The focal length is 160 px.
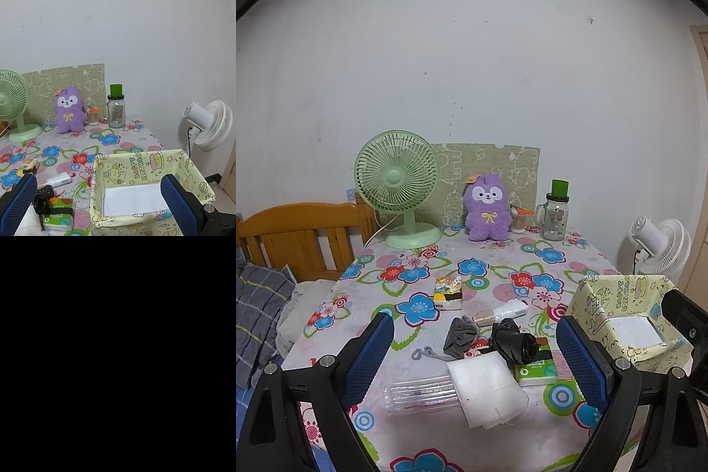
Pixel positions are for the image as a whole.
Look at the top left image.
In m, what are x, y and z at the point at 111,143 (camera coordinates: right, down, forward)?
(-0.022, 0.092, 0.558)

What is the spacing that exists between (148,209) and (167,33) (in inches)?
31.81

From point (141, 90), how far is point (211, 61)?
0.53m

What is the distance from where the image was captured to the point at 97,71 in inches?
28.74

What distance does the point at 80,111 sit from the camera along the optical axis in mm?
673

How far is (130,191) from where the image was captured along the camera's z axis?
320 mm

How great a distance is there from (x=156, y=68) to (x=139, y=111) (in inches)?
9.79

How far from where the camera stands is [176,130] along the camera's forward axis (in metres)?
0.92

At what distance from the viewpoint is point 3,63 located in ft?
1.99

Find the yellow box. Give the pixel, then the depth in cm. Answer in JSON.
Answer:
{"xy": [148, 176], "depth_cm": 32.7}

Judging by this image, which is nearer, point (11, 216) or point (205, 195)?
point (11, 216)

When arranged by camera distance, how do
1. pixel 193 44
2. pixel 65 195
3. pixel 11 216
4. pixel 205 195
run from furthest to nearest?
pixel 193 44, pixel 65 195, pixel 205 195, pixel 11 216

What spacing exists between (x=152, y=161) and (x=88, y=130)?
41.3 centimetres

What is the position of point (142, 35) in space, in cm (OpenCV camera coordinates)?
(13.6, -41.9, 70.9)

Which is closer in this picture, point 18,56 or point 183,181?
point 183,181

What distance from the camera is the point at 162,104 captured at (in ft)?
2.77

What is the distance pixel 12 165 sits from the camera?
0.41 meters

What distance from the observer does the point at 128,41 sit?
708 millimetres
